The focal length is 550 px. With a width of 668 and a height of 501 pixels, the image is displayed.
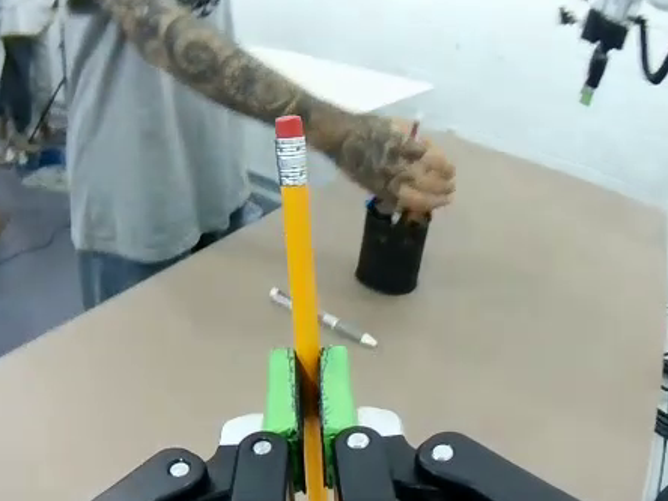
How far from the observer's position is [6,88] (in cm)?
266.2

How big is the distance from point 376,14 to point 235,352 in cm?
195.6

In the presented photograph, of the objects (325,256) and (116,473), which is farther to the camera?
(325,256)

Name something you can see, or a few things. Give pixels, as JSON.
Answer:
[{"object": "yellow-orange pencil", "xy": [301, 271]}]

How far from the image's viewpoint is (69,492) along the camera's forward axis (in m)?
0.37

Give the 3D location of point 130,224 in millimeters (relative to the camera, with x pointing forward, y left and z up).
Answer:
(756, 296, 36)

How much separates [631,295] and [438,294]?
31.4 cm

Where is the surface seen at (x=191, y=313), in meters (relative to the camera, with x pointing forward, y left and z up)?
(0.586, 0.156, -0.071)

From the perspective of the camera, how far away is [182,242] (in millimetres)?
800

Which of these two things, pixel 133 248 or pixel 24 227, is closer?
pixel 133 248

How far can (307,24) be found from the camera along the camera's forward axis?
233.5cm

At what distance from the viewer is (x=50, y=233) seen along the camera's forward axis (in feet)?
7.26

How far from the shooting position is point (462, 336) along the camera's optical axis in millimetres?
614

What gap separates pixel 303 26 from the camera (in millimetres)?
2351

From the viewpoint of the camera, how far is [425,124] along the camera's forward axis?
2.25 metres

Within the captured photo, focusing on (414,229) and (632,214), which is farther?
(632,214)

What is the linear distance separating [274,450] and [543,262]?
2.467ft

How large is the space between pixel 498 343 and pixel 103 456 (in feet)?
1.44
